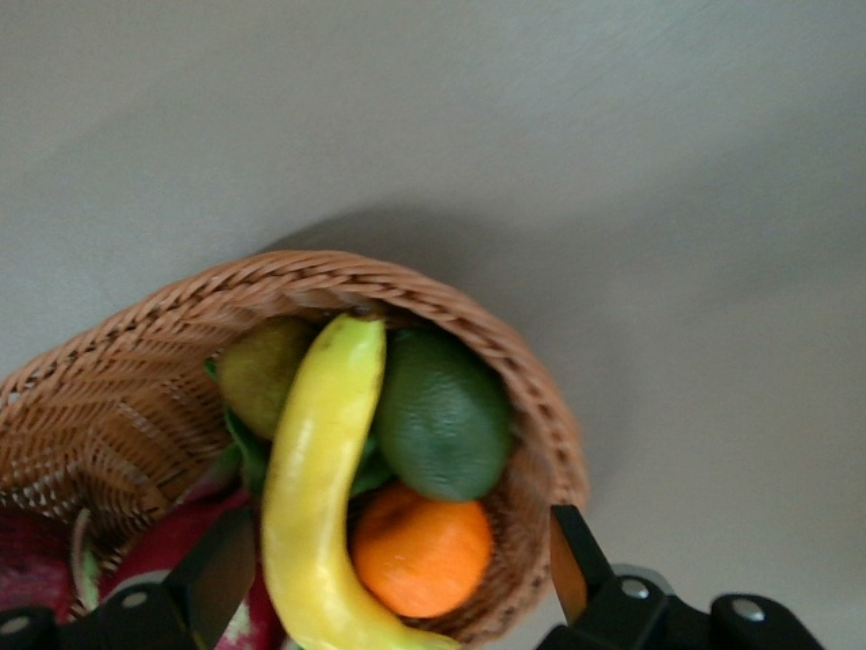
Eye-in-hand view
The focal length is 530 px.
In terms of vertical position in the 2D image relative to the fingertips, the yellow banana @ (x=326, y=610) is further down.
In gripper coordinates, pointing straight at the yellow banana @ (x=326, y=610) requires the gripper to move down.
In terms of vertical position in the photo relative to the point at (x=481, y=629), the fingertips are further up.
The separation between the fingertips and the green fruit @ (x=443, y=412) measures 6.8cm.
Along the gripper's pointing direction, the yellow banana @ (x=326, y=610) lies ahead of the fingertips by 6.0cm.
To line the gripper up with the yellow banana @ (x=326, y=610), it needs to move 3.8cm left.
